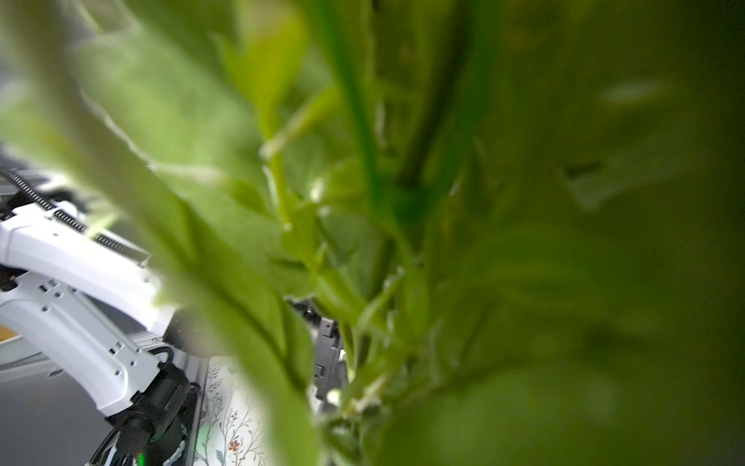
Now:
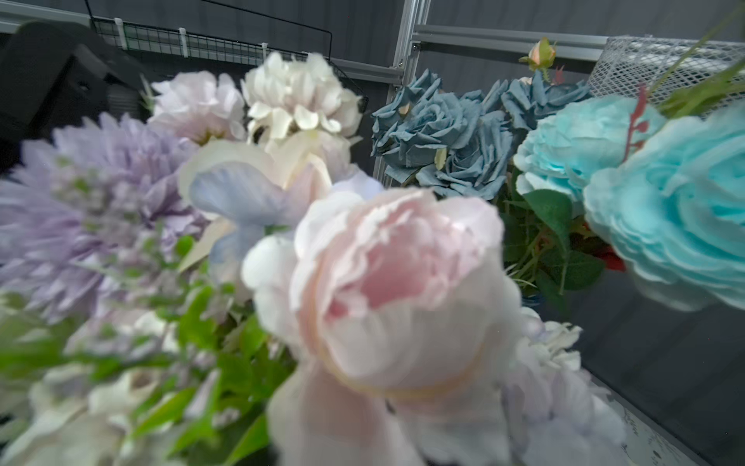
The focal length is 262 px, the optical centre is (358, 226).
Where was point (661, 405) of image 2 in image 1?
out of view
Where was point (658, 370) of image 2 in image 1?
out of view
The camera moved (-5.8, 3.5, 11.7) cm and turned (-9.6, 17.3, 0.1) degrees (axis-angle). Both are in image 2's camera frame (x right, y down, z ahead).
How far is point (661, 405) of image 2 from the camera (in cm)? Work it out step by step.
Match in image 1: out of view, so can't triangulate
Estimated depth ≈ 42.7 cm
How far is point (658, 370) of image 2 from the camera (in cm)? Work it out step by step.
Match in image 1: out of view, so can't triangulate
Estimated depth ≈ 42.2 cm
